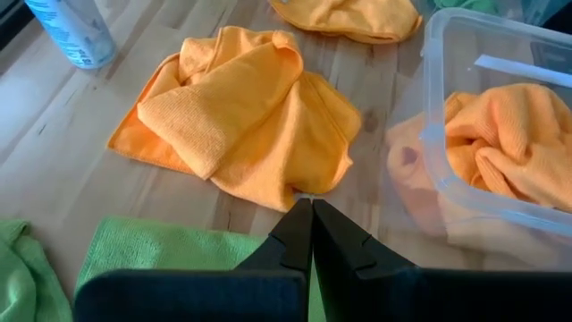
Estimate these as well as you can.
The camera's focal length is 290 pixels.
What's the orange microfiber towel seen at <239, 120>'s width? Tell me briefly. -> Close to 24.7 cm.
what is distance of the orange microfiber towel seen at <239, 120> to the camera
Answer in a sentence. -> It's about 30.4 cm away.
